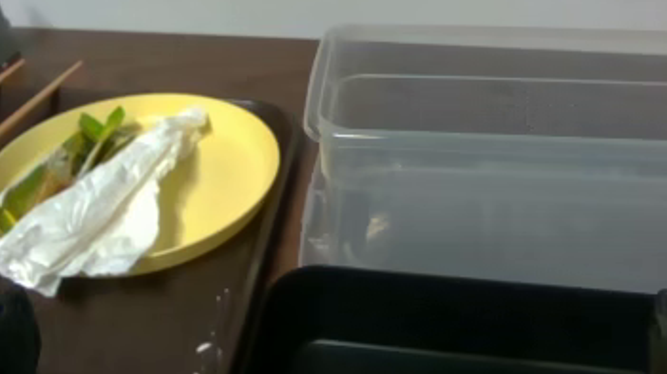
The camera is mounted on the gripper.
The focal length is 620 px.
If the white napkin at [92, 215] were pushed sideways toward the image's nearest edge, would it go right or left?
=> left
If only the left half of the picture were kept, would the part of the yellow plate at [213, 188] be cropped out?
=> no
If an object sitting exactly at the photo's centre swapped places with the white napkin at [92, 215], which way would the white napkin at [92, 215] move, left or right?
=> right
